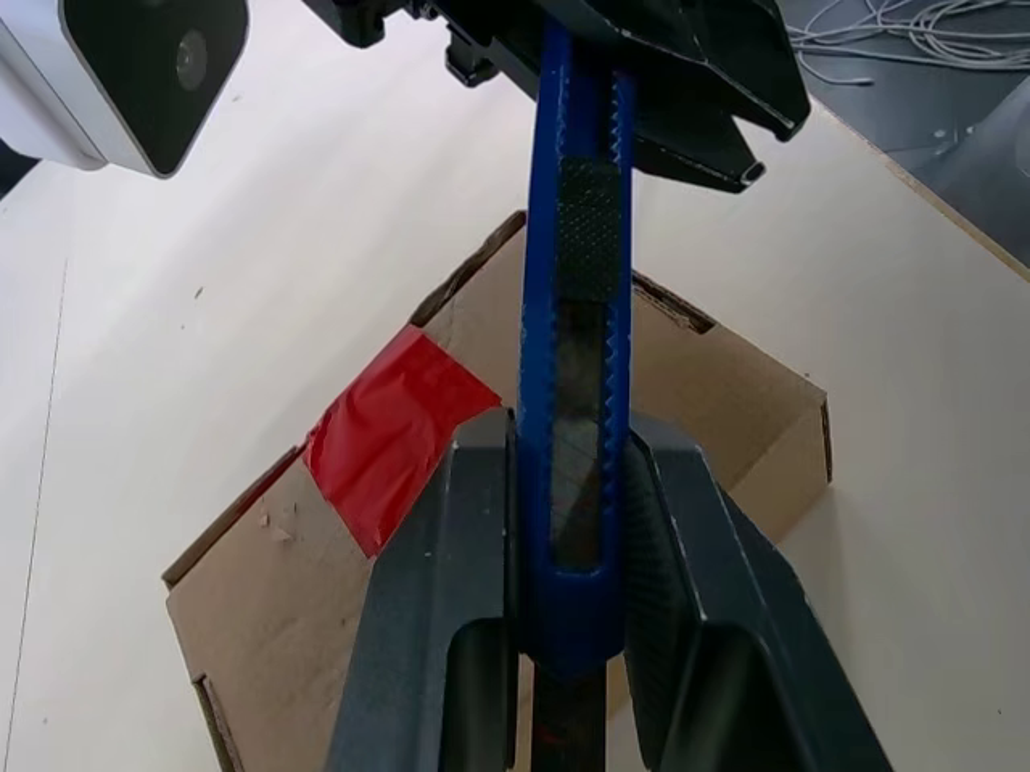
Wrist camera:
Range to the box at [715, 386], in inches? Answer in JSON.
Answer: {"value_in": 5.5}
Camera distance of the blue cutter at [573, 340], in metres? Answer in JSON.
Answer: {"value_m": 0.086}
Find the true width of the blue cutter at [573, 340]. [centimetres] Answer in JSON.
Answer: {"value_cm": 1.5}
